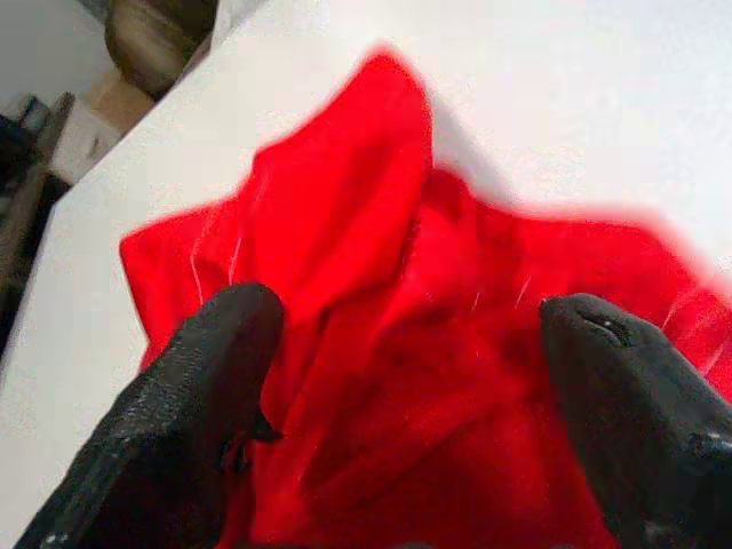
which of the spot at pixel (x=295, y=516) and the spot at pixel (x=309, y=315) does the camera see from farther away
the spot at pixel (x=309, y=315)
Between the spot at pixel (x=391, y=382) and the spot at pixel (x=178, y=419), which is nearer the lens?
the spot at pixel (x=178, y=419)
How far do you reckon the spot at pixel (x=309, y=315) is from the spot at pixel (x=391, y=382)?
roughly 2.7 centimeters
